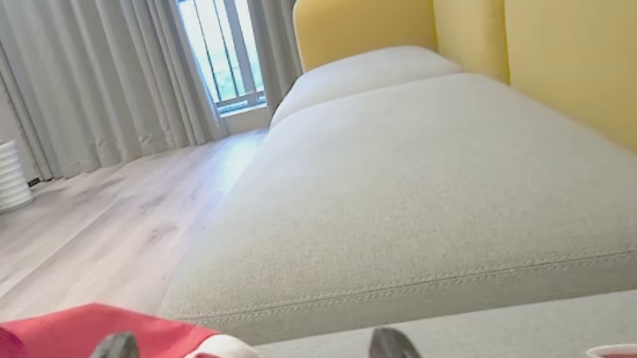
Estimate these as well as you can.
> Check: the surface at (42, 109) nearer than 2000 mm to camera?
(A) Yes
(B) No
(B)
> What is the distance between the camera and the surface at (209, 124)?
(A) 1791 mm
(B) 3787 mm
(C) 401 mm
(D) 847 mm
(B)
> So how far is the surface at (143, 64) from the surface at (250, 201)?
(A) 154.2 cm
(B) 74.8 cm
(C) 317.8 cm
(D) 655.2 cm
(C)
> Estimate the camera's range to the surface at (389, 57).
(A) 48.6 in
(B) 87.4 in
(B)
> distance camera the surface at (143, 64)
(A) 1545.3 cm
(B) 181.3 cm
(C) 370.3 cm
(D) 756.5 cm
(C)
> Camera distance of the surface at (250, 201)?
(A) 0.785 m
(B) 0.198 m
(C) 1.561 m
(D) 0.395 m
(A)
